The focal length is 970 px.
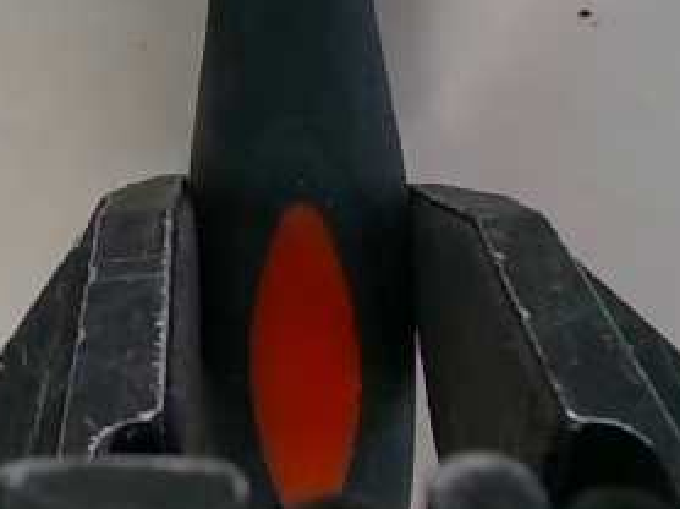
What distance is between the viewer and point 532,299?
76mm

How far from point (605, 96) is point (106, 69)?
2.44 inches

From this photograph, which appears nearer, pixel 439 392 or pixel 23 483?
pixel 23 483

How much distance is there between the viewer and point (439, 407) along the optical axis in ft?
0.314

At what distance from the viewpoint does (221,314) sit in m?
0.096

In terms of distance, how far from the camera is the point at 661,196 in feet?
0.417

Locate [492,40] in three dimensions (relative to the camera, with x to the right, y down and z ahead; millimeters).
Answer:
(19, -26, 119)

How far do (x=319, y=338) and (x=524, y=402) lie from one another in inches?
1.13

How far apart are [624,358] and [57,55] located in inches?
2.99

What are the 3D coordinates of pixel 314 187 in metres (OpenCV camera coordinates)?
(-0.003, -0.007, 0.095)

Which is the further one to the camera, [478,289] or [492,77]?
[492,77]

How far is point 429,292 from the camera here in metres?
0.096

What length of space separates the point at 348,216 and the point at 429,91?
2.9 cm

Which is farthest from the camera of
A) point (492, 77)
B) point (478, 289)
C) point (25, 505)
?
point (492, 77)

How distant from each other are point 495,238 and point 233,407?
0.105 ft

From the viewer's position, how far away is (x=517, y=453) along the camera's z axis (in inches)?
2.87

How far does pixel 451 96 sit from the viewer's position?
0.119m

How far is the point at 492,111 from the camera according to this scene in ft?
0.395

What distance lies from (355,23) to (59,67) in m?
0.040

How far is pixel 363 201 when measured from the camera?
0.097m

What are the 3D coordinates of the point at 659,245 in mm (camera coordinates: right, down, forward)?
(41, -1, 128)

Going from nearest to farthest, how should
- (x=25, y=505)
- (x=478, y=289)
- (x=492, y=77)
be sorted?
(x=25, y=505)
(x=478, y=289)
(x=492, y=77)
